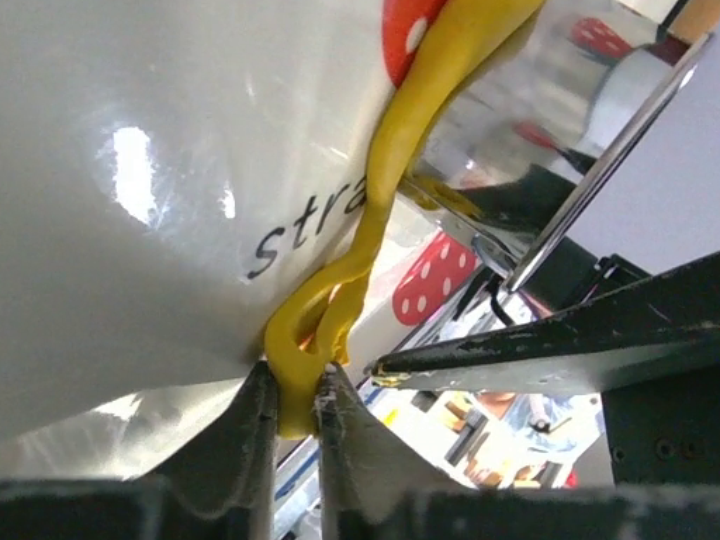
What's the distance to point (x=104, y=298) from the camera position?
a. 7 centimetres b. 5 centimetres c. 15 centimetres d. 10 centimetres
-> a. 7 centimetres
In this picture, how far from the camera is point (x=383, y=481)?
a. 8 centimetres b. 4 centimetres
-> a. 8 centimetres
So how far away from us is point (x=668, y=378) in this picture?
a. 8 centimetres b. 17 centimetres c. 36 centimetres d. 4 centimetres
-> b. 17 centimetres
